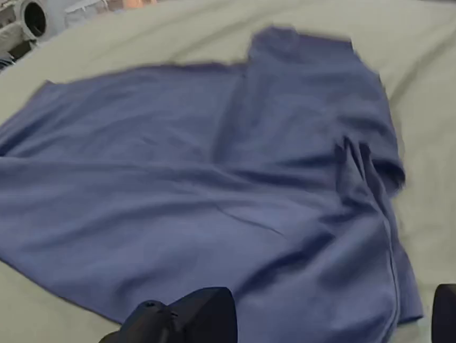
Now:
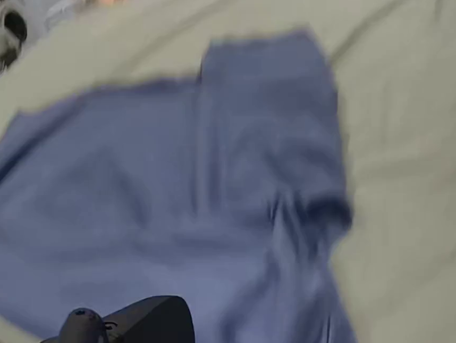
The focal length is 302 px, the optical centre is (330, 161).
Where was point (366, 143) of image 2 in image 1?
[427, 259]
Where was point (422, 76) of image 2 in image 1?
out of view
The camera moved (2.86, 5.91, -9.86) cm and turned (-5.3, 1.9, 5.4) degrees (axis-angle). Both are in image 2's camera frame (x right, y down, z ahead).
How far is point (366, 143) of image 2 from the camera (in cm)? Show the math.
Same point in image 1: (427, 259)
Lens distortion: too large to triangulate
Depth: about 29.5 cm
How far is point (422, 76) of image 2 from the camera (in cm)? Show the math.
Same point in image 1: out of view, so can't triangulate
Depth: about 37.4 cm
